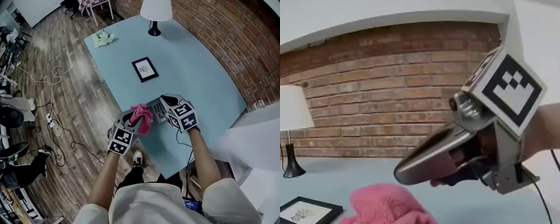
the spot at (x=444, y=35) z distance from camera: 0.82 m.
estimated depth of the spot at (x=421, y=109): 0.81 m.
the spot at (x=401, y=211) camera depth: 0.09 m.
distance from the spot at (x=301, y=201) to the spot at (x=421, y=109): 0.64 m.
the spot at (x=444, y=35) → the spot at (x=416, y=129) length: 0.48 m.
